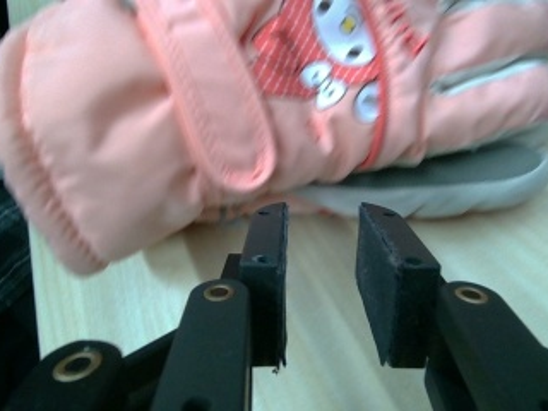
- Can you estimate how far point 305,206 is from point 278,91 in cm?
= 5.3
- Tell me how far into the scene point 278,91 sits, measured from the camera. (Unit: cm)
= 13.1
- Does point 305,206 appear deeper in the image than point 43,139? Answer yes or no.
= Yes.
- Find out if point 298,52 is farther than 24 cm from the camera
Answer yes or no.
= No.
